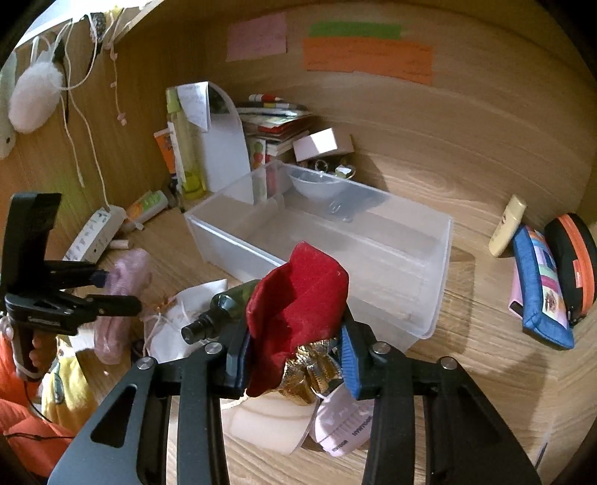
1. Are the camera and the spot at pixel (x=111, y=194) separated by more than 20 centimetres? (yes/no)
yes
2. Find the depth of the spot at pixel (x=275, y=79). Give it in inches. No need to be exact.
13 inches
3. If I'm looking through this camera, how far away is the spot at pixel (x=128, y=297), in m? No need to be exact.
0.16 metres
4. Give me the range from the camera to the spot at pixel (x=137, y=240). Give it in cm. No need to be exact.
33 centimetres
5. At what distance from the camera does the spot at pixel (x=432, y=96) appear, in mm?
229 millimetres
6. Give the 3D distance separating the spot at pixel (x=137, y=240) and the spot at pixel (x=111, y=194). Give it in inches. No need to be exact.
5 inches
